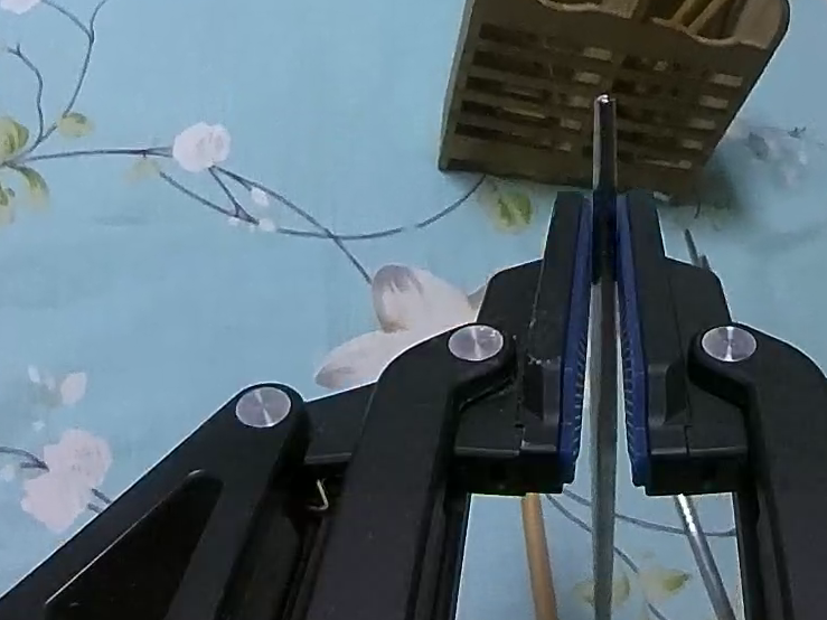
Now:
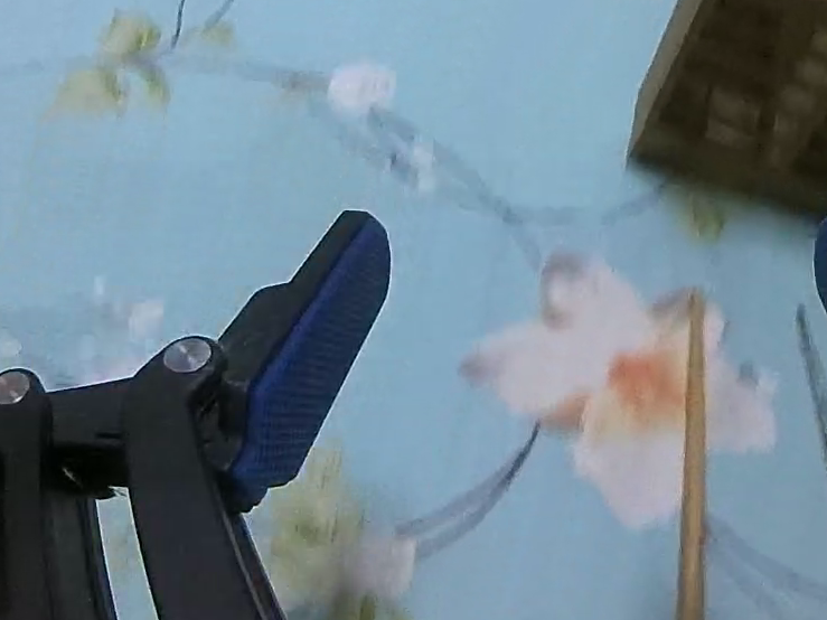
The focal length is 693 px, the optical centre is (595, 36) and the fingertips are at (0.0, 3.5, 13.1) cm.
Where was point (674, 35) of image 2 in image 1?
[459, 54]
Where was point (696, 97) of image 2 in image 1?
[484, 111]
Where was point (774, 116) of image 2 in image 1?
[559, 116]
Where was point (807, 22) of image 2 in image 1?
[566, 38]
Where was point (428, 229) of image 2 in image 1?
[273, 266]
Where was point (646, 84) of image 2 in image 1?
[447, 96]
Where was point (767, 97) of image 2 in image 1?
[548, 102]
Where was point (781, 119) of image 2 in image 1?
[566, 117]
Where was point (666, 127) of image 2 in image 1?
[464, 138]
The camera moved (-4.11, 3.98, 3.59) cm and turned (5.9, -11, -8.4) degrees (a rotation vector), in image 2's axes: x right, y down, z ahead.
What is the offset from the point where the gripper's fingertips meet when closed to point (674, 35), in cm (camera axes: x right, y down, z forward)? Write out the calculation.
Same point in image 1: (459, 54)
Lens distortion: small
Without the rotation = (459, 54) rotated by (-5.9, 11, 8.4) degrees = (587, 115)
Shift in x = 587 - 674 = -87 px
Pixels from centre = 587 - 595 = -8 px
Depth = (focal length * move right - pixels from centre * move ahead) / shift = (693 * (-4.11) - (-8) * 3.59) / (-87) = (-2848.23 - (-28.72)) / (-87) = -2819.51 / (-87) = 32.4 cm
Right of the camera = (x - centre x) * depth / focal length = (674 - 595) * 32.4 / 693 = 3.7 cm
Down from the camera = (y - centre y) * depth / focal length = (35 - 36) * 32.4 / 693 = 0.0 cm
From the fingertips = (right, down, depth) - fingertips = (3.7, 0.0, 32.4) - (0.0, 3.5, 13.1) = (3.7, -3.5, 19.3) cm
Would closing now pinch that exact spot? no
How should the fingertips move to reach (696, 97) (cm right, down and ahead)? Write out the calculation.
Same point in image 1: (484, 111)
Lens distortion: small
Without the rotation = (484, 111) rotated by (-5.9, 11, 8.4) degrees = (602, 175)
Shift in x = 602 - 696 = -94 px
Pixels from centre = 602 - 595 = 7 px
Depth = (focal length * move right - pixels from centre * move ahead) / shift = (693 * (-4.11) - 7 * 3.59) / (-94) = (-2848.23 - 25.13) / (-94) = -2873.36 / (-94) = 30.6 cm
Right of the camera = (x - centre x) * depth / focal length = (696 - 595) * 30.6 / 693 = 4.5 cm
Down from the camera = (y - centre y) * depth / focal length = (97 - 36) * 30.6 / 693 = 2.7 cm
From the fingertips = (right, down, depth) - fingertips = (4.5, 2.7, 30.6) - (0.0, 3.5, 13.1) = (4.5, -0.8, 17.5) cm
Would closing now pinch that exact spot? no
